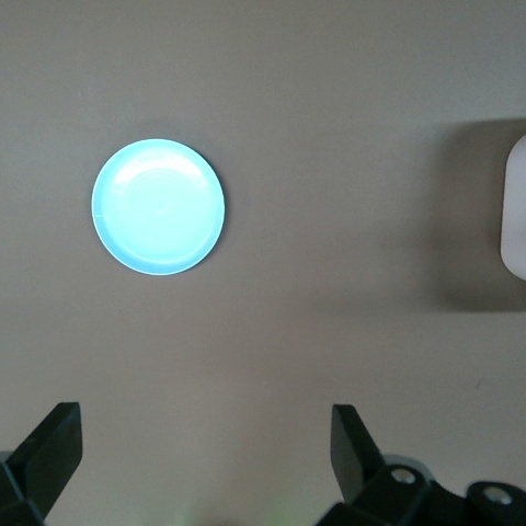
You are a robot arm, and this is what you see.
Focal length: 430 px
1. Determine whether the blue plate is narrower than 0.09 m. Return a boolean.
false
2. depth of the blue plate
0.59 m
